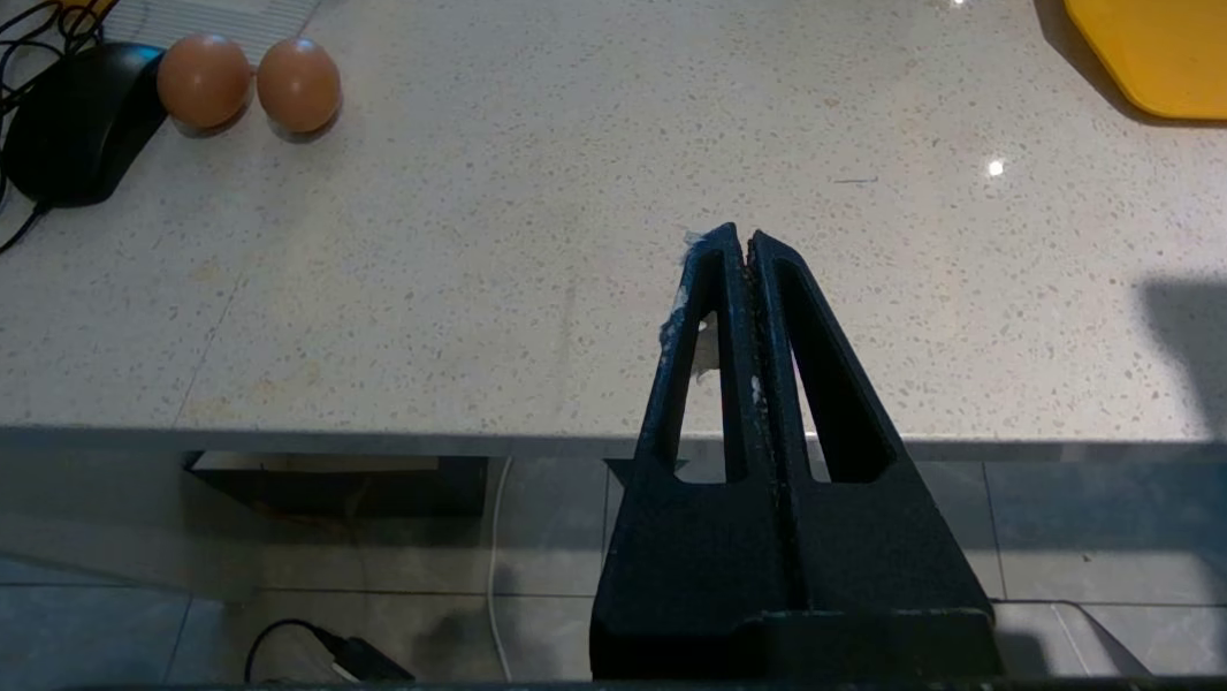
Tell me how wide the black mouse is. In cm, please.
Approximately 7.3 centimeters.

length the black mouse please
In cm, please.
Approximately 11.0 centimeters.

